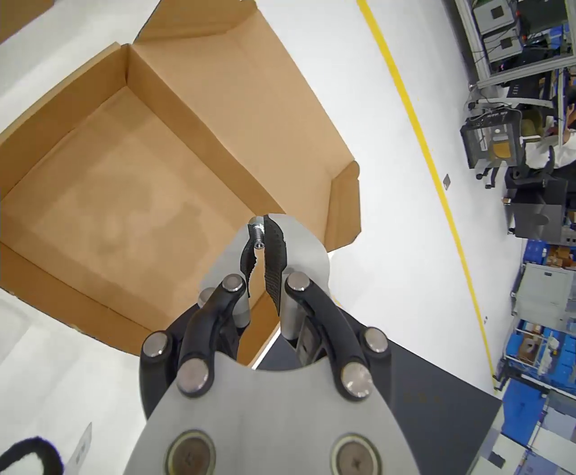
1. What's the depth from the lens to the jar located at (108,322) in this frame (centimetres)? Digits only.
can't see any jar
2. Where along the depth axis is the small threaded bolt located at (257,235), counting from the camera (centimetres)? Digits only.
12.3
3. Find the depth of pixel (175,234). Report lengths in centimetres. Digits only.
27.1
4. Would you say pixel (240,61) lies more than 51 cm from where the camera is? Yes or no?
no
